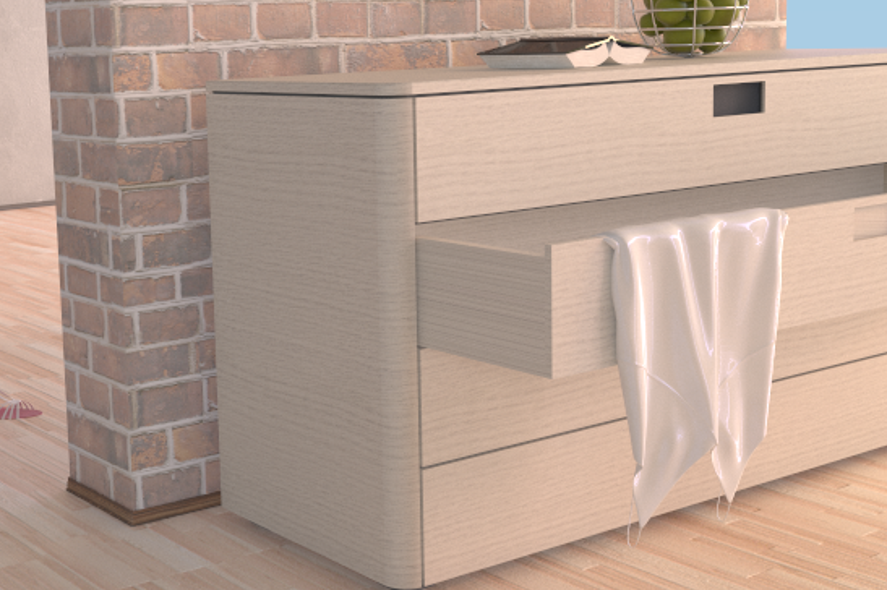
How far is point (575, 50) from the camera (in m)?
1.962
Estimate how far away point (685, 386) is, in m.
1.573
